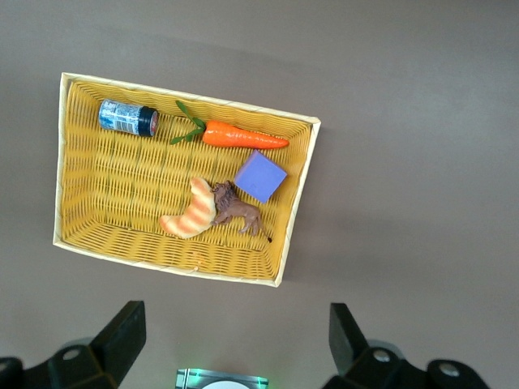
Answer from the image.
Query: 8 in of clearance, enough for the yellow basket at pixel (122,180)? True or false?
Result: False.
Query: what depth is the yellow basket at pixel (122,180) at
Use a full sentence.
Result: Along the camera's viewing axis, the yellow basket at pixel (122,180) is 21.8 in out.
